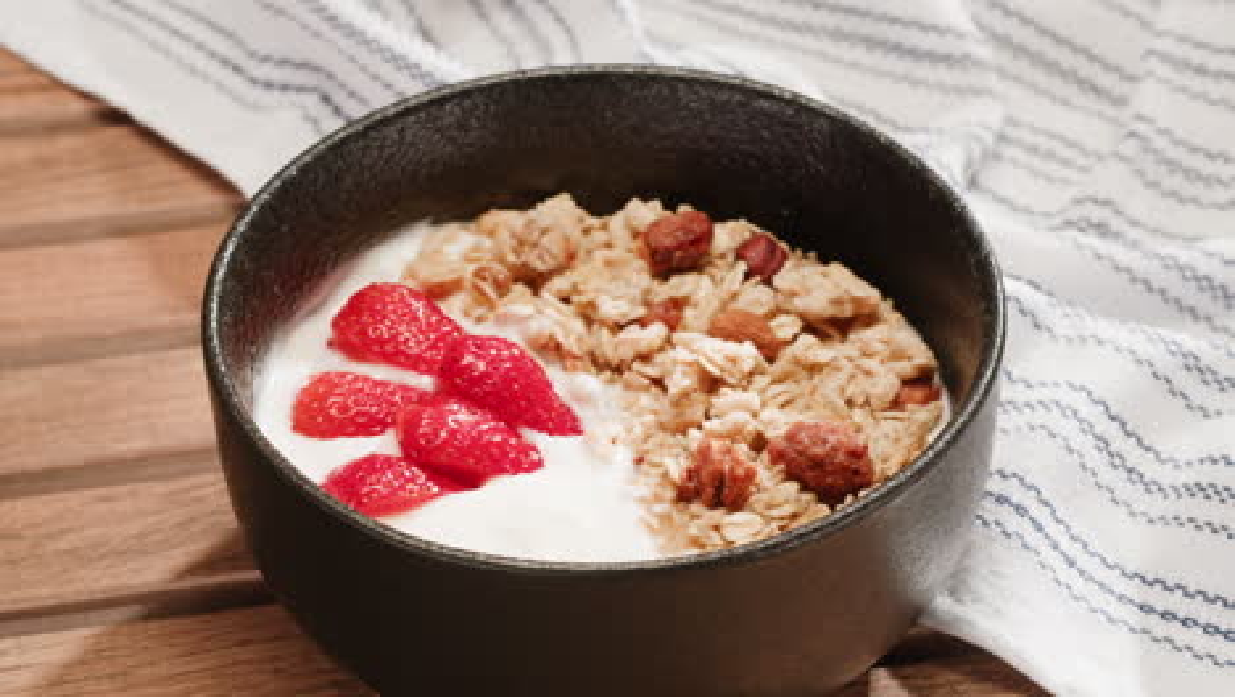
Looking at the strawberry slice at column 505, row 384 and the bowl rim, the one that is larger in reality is the bowl rim.
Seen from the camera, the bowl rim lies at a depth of 428 mm.
